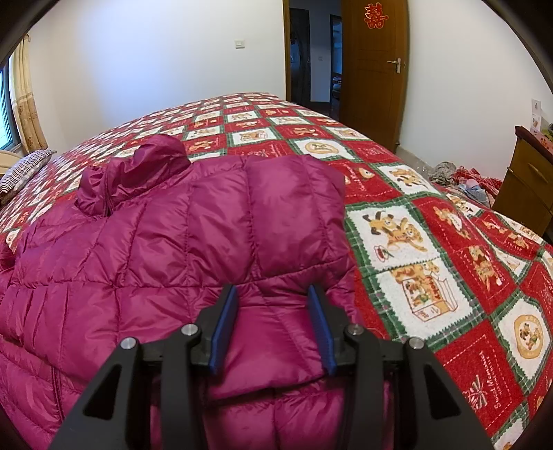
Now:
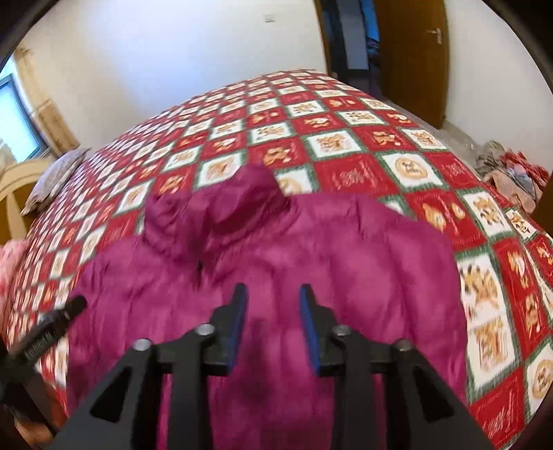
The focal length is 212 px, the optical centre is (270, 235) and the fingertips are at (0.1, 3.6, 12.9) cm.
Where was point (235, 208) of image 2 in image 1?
[140, 163]
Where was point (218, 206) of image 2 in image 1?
[129, 163]
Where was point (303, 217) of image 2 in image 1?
[194, 171]
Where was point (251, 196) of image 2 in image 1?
[155, 155]
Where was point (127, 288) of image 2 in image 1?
[51, 237]
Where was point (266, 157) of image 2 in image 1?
[191, 146]
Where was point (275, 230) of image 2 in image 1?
[170, 182]
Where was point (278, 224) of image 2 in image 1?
[174, 178]
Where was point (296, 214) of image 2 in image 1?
[190, 169]
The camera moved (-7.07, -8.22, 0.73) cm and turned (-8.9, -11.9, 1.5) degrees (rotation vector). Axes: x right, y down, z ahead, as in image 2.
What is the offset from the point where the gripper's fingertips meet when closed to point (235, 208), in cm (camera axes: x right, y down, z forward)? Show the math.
Match in image 1: (140, 163)
Lens distortion: too large to triangulate
Depth ~ 19.5 cm
Right of the camera = (x - centre x) * depth / focal length = (235 - 270) * 19.5 / 212 = -3.2 cm
Down from the camera = (y - centre y) * depth / focal length = (208 - 235) * 19.5 / 212 = -2.5 cm
From the fingertips = (right, down, depth) - fingertips = (-3.2, -2.5, 19.5) - (0.1, 3.6, 12.9) = (-3.3, -6.1, 6.6) cm
Would the fingertips close on that exact spot? no
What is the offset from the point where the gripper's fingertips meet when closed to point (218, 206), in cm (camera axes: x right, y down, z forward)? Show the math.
Match in image 1: (129, 163)
Lens distortion: too large to triangulate
Depth ~ 19.8 cm
Right of the camera = (x - centre x) * depth / focal length = (218 - 270) * 19.8 / 212 = -4.9 cm
Down from the camera = (y - centre y) * depth / focal length = (206 - 235) * 19.8 / 212 = -2.7 cm
From the fingertips = (right, down, depth) - fingertips = (-4.9, -2.7, 19.8) - (0.1, 3.6, 12.9) = (-5.0, -6.3, 6.9) cm
Would the fingertips close on that exact spot? no
